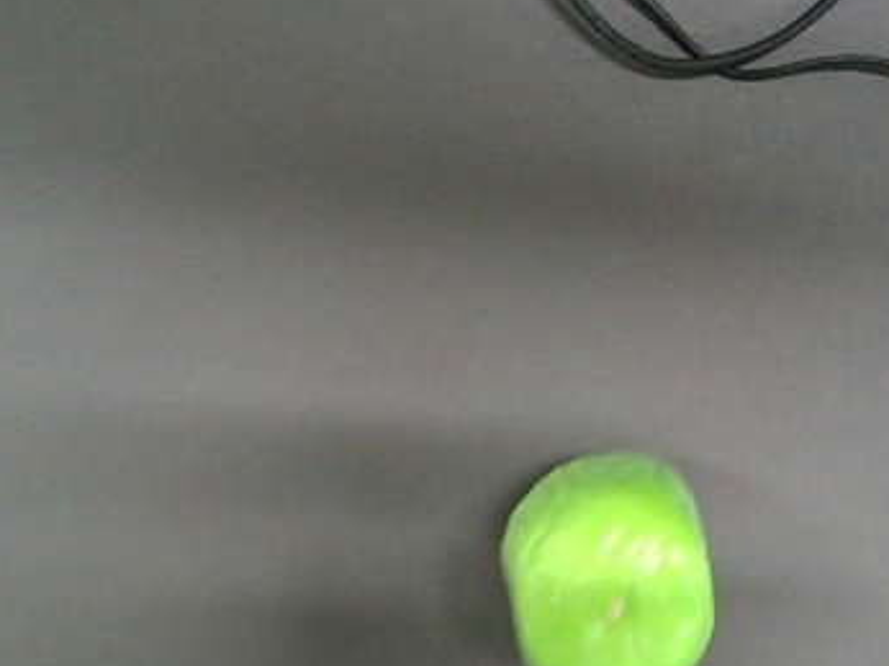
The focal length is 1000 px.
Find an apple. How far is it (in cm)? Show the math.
Pixel: (605, 579)
Endpoints: (508, 601), (710, 561)
Span in pixels = √((710 - 508)² + (601 - 561)²) = 206 px
Actual span ≈ 6.0 cm
Depth = focal length × actual span / span in pixels = 1000 × 6.0 / 206 = 29.1 cm
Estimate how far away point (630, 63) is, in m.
0.34
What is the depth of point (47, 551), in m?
0.36
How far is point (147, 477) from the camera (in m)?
0.35
